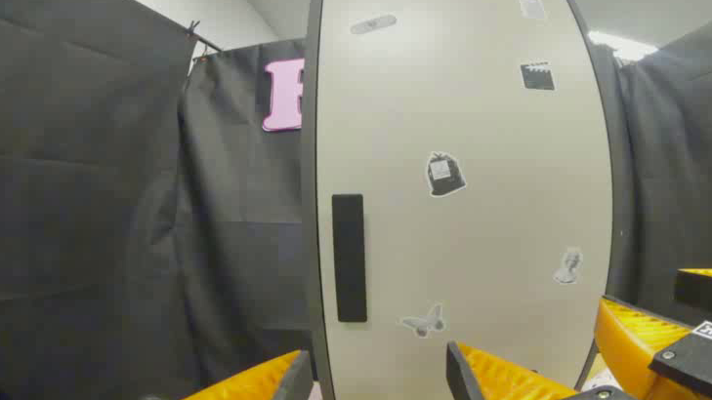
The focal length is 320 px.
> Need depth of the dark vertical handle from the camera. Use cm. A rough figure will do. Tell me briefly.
Looks like 33 cm.
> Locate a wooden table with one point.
I don't see any wooden table in this image.
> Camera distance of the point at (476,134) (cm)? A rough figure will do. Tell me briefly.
It's 33 cm away.
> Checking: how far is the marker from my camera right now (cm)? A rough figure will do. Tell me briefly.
I can't spot any marker.
